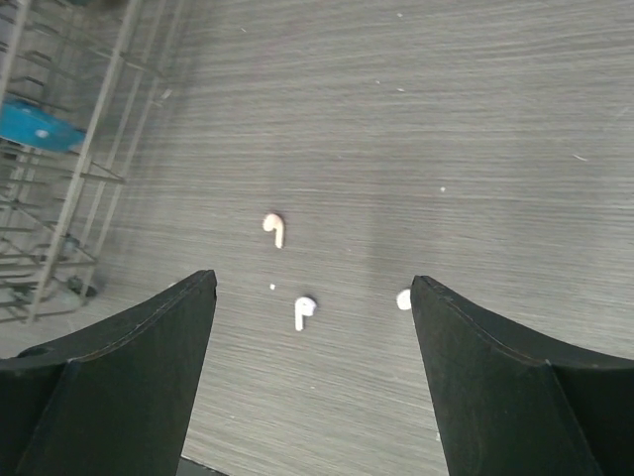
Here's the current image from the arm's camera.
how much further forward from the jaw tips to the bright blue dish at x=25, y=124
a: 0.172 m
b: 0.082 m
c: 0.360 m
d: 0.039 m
a
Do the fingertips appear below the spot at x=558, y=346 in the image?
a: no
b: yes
a
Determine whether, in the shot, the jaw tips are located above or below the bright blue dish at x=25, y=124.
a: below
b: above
a
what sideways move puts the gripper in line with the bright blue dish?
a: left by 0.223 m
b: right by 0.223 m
a
